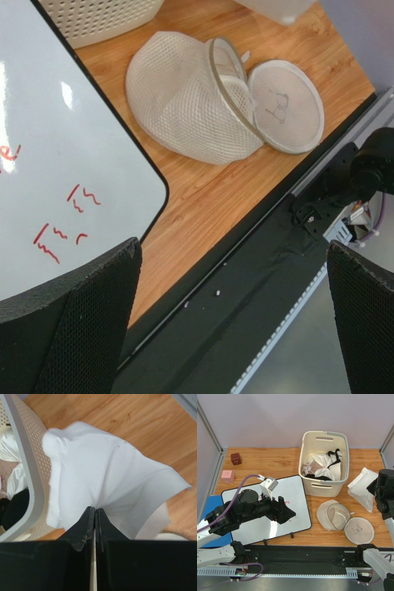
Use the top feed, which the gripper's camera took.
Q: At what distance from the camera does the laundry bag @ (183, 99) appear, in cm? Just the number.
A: 40.3
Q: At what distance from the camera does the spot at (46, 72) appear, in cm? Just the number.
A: 29.4
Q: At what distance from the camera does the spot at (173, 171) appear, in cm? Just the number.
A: 46.7
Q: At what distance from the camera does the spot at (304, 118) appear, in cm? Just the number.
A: 58.1
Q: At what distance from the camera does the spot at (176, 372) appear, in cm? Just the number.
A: 41.2
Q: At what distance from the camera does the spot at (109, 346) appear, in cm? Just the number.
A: 11.4
